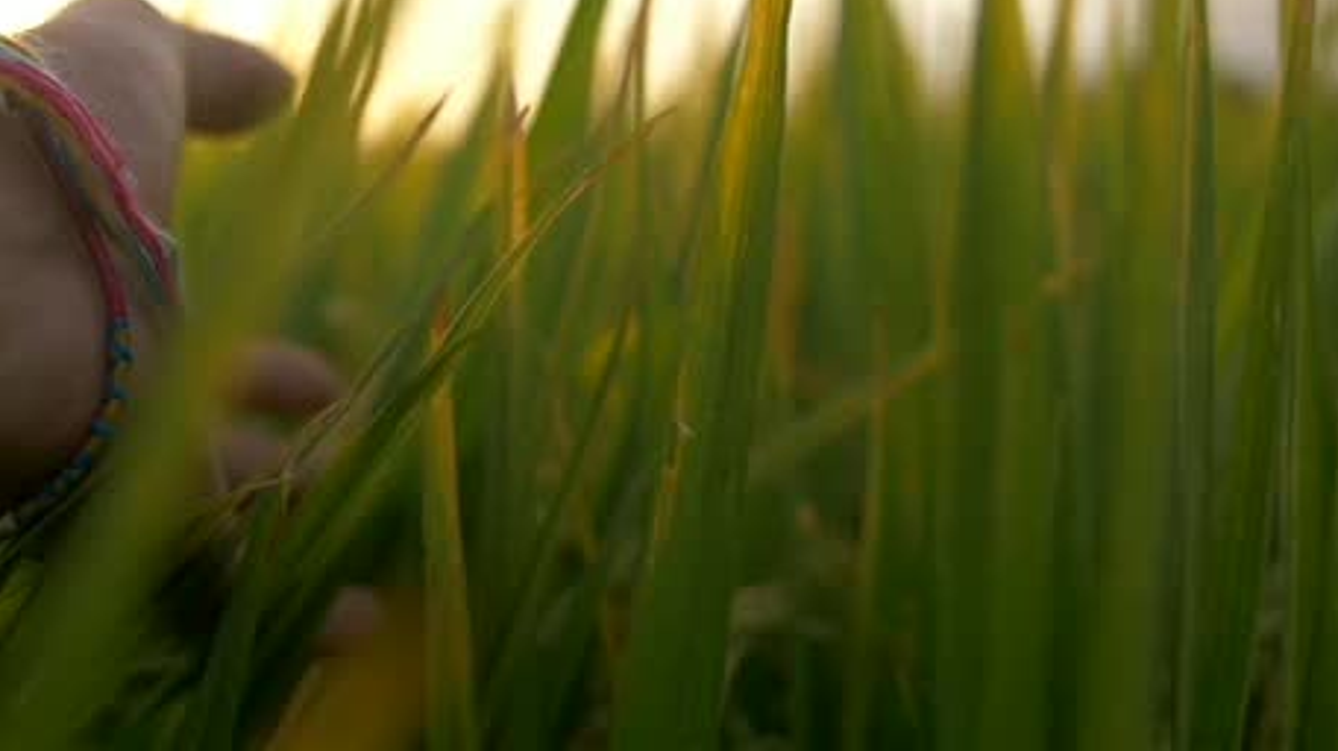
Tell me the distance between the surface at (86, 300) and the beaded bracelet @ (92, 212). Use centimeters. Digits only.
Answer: 1.2
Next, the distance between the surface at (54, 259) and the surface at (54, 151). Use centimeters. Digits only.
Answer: 1.5
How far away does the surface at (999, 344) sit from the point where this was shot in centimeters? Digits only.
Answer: 31.6
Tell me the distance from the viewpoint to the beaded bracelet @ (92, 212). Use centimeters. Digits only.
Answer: 35.3
